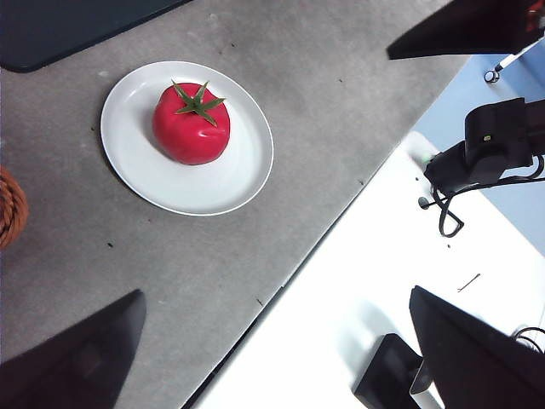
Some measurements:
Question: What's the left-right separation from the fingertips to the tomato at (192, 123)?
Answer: 0.086 meters left.

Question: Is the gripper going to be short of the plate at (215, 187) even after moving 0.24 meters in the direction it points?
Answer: Yes.

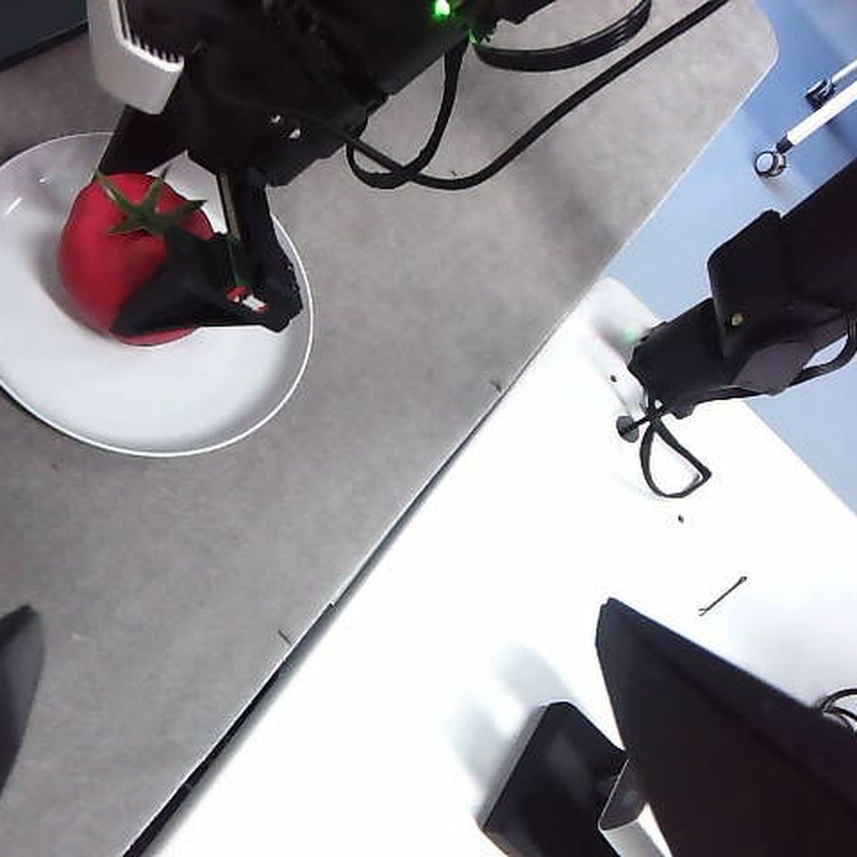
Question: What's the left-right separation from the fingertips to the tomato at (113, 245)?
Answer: 0.098 meters left.

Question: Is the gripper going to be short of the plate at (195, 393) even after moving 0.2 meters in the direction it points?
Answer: Yes.

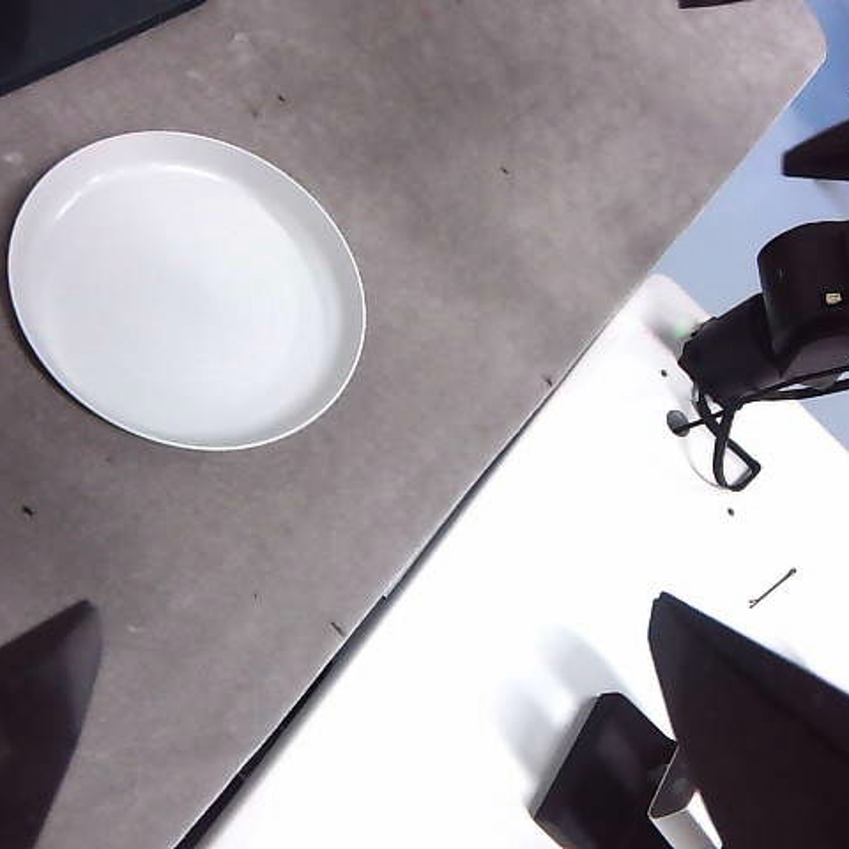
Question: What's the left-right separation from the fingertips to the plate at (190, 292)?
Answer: 0.103 meters left.

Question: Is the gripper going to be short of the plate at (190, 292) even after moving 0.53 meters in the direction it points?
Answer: No.

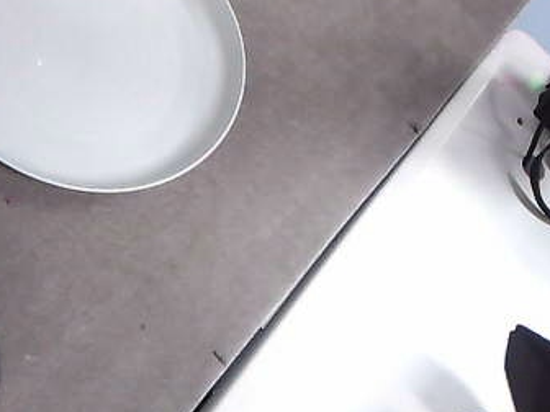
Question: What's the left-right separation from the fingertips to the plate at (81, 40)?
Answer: 0.103 meters left.

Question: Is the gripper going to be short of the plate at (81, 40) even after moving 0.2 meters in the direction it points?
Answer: Yes.

